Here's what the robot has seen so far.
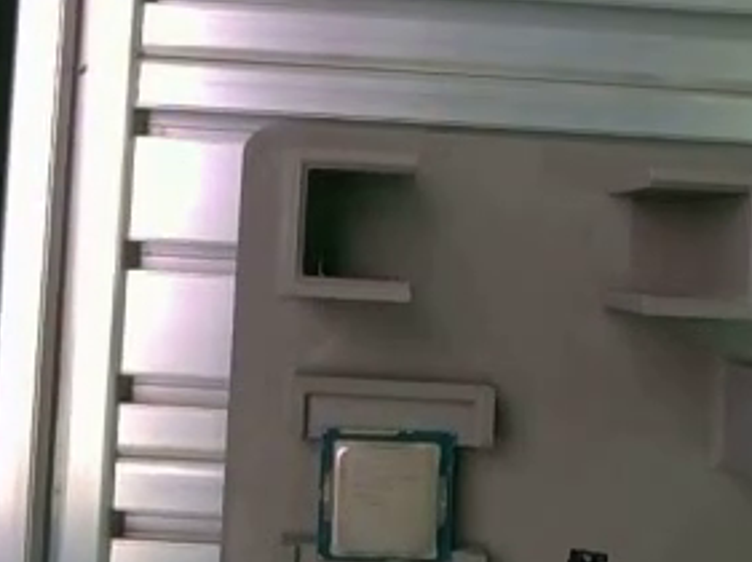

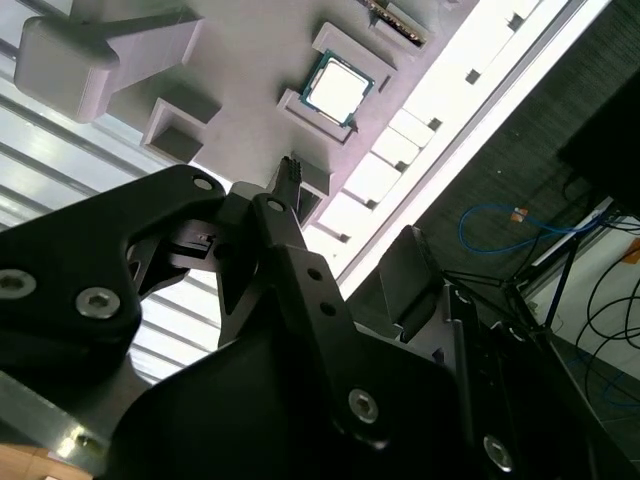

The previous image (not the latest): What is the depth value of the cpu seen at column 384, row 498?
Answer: 12 in
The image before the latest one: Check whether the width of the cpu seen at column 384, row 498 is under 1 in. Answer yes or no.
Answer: no
